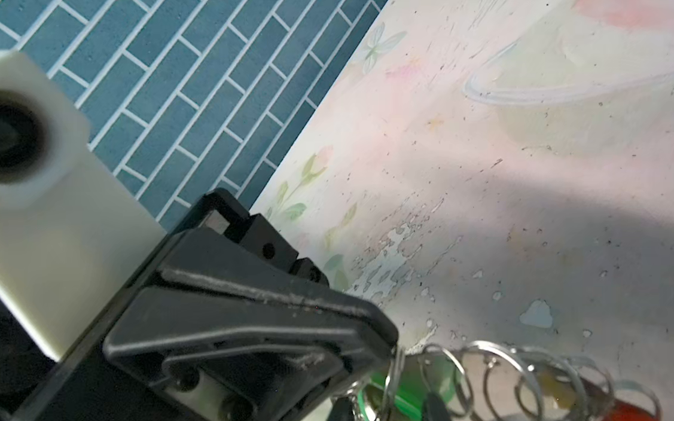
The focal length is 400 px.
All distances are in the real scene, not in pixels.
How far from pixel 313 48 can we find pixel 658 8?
52.2 cm

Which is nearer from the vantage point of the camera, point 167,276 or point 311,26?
point 167,276

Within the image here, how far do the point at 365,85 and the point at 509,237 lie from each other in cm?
35.3

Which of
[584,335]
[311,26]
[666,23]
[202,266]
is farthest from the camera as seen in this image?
[311,26]

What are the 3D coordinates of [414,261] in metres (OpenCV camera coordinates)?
(0.069, 0.041, 0.351)

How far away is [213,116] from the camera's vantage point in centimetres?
65.6

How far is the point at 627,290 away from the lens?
22.1cm

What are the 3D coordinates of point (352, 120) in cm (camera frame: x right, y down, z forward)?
(2.4, -11.6, 55.4)

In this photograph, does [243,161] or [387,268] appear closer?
[387,268]

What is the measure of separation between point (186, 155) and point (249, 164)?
0.099 meters

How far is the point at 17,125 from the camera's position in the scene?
0.097m

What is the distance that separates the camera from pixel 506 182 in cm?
31.9

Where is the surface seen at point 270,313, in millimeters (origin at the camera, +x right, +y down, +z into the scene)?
(-16, 24, 104)

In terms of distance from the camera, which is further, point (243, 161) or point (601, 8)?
point (243, 161)

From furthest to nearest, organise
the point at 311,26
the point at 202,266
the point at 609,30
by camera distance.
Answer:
the point at 311,26 > the point at 609,30 > the point at 202,266

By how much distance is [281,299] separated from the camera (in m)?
0.107

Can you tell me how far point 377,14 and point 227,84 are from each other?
30.9 centimetres

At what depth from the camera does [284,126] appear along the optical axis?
71.3 cm

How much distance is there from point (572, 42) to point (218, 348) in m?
0.375

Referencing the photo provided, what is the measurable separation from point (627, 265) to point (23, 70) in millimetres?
282

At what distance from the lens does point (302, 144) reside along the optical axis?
630 millimetres

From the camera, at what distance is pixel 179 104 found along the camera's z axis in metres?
0.630

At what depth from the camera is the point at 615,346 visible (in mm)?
214
